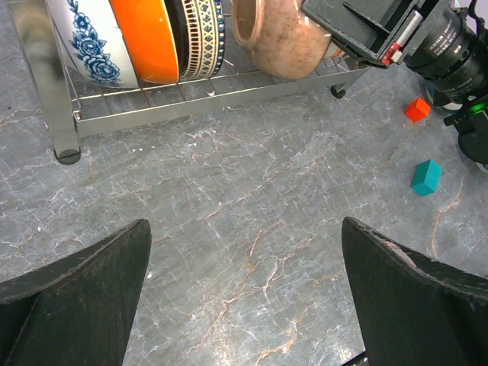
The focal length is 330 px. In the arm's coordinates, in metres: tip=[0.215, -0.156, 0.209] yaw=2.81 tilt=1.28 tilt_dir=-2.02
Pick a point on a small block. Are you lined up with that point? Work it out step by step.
Small block: at (426, 177)
Spot straight below the gripper: (168, 273)
Error right in the image ≈ 0.362 m
Error up in the image ≈ 0.148 m
Image right, in the arm's axes = (cos(yaw), sin(yaw)) = (cos(2.81), sin(2.81)) = (-0.946, 0.326)
Image up, in the arm's axes = (-sin(yaw), cos(yaw)) = (-0.326, -0.946)
Move = error right × image right + error up × image up = 0.362 × (-0.946, 0.326) + 0.148 × (-0.326, -0.946) = (-0.391, -0.022) m
Target = tip + move = (0.215, -0.156) + (-0.391, -0.022) = (-0.176, -0.178) m
Length of the move = √((-0.391)² + (-0.022)²) = 0.392 m
Lined up (within 0.02 m)? 0.392 ≥ 0.02, so no
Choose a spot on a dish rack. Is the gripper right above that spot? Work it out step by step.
Dish rack: at (168, 106)
Spot straight below the gripper: (168, 273)
Error right in the image ≈ -0.021 m
Error up in the image ≈ 0.154 m
Image right, in the arm's axes = (cos(yaw), sin(yaw)) = (cos(2.81), sin(2.81)) = (-0.946, 0.326)
Image up, in the arm's axes = (-sin(yaw), cos(yaw)) = (-0.326, -0.946)
Move = error right × image right + error up × image up = -0.021 × (-0.946, 0.326) + 0.154 × (-0.326, -0.946) = (-0.030, -0.153) m
Target = tip + move = (0.215, -0.156) + (-0.030, -0.153) = (0.185, -0.309) m
Length of the move = √((-0.030)² + (-0.153)²) = 0.156 m
Lined up (within 0.02 m)? 0.156 ≥ 0.02, so no
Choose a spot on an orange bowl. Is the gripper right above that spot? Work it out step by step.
Orange bowl: at (142, 14)
Spot straight below the gripper: (168, 273)
Error right in the image ≈ -0.058 m
Error up in the image ≈ 0.174 m
Image right, in the arm's axes = (cos(yaw), sin(yaw)) = (cos(2.81), sin(2.81)) = (-0.946, 0.326)
Image up, in the arm's axes = (-sin(yaw), cos(yaw)) = (-0.326, -0.946)
Move = error right × image right + error up × image up = -0.058 × (-0.946, 0.326) + 0.174 × (-0.326, -0.946) = (-0.002, -0.184) m
Target = tip + move = (0.215, -0.156) + (-0.002, -0.184) = (0.213, -0.340) m
Length of the move = √((-0.002)² + (-0.184)²) = 0.184 m
Lined up (within 0.02 m)? 0.184 ≥ 0.02, so no
